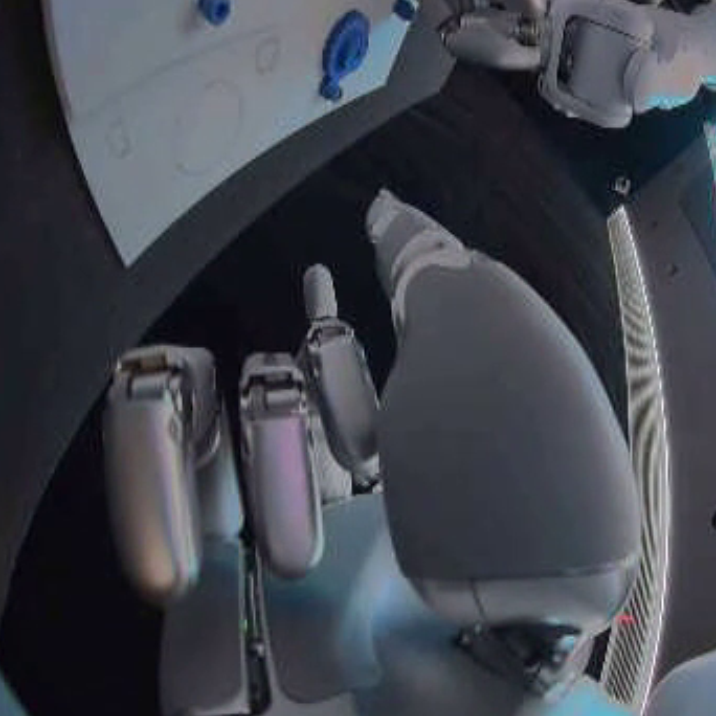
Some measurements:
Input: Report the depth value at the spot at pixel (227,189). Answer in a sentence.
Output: The spot at pixel (227,189) sits about 25.0 centimeters away.
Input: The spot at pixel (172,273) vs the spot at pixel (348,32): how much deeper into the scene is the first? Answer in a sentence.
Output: The gap is 6.0 centimeters.
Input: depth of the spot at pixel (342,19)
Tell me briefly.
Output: 18.5 centimeters.
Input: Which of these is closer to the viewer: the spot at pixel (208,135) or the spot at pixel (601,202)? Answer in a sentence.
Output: The spot at pixel (208,135) is closer to the camera.
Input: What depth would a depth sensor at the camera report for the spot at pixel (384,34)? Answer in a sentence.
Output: It's roughly 24.8 centimeters from the lens.
